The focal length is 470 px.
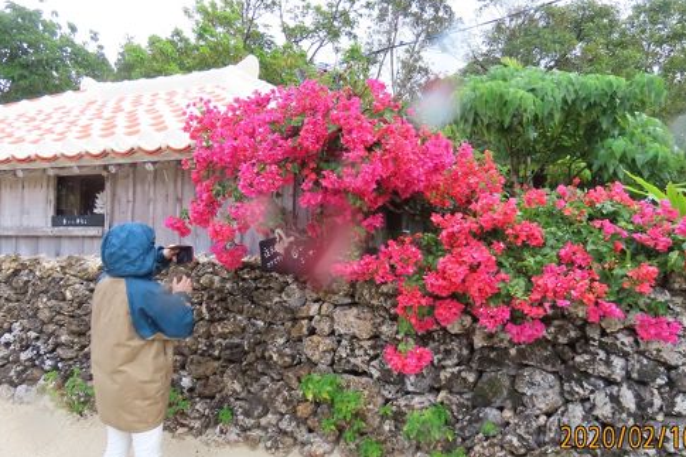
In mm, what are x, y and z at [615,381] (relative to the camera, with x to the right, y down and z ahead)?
(1736, 969, 2885)

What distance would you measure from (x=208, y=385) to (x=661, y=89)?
16.8ft

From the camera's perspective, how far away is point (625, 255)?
2.85 m

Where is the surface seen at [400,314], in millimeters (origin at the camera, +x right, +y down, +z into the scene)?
(392, 571, 3118)

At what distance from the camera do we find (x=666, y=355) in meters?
2.80

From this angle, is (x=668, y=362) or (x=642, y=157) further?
(x=642, y=157)

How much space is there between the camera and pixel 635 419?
2.83 m

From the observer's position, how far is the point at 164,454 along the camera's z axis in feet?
12.7

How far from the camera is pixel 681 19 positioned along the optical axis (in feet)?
43.5

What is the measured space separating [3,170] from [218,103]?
231 centimetres

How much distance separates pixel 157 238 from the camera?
4.66 metres

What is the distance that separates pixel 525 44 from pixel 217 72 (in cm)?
1206

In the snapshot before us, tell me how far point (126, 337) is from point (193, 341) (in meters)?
1.56

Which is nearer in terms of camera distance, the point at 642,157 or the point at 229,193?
the point at 229,193

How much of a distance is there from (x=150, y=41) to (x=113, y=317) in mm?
14966

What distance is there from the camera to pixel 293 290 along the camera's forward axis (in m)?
3.78

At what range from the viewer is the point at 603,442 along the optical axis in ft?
9.47

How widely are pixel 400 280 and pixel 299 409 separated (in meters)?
1.39

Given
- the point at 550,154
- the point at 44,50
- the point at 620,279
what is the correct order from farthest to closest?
1. the point at 44,50
2. the point at 550,154
3. the point at 620,279

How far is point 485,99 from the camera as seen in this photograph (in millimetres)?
4670

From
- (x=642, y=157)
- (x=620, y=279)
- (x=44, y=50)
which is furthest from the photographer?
(x=44, y=50)

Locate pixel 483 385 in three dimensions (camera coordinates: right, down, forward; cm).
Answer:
(95, 106, 314)

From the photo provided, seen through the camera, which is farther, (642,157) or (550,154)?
(550,154)
